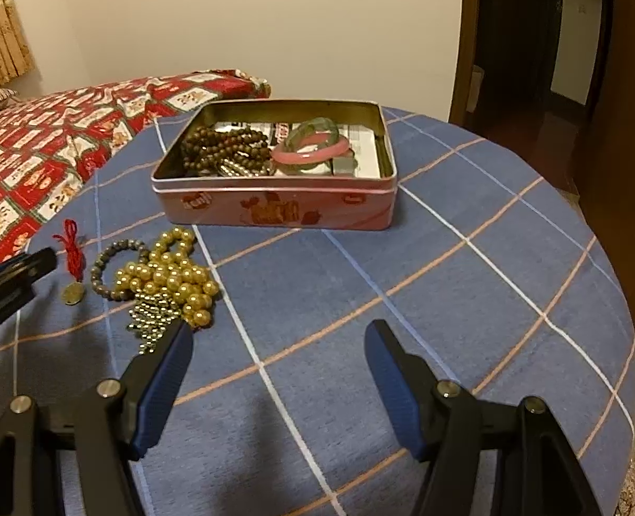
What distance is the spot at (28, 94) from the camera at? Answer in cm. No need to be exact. It's roughly 129 centimetres from the lens.
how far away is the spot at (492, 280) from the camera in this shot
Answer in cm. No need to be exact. Looks like 22 centimetres.
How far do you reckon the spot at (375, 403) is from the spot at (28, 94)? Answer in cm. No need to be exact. About 255 centimetres, straight-line.
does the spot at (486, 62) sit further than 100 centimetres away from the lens Yes
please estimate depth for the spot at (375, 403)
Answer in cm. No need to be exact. Close to 17 centimetres.
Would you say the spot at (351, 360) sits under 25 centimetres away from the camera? Yes
